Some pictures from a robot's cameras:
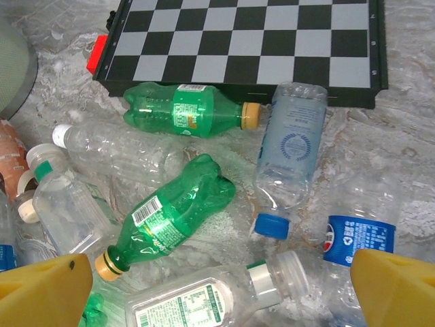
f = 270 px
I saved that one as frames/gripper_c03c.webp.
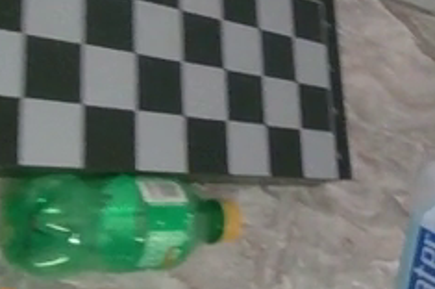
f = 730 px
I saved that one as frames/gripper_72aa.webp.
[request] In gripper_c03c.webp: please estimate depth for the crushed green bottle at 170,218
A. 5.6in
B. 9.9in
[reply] B. 9.9in
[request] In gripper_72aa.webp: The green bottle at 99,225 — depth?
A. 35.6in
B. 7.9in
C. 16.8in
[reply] C. 16.8in
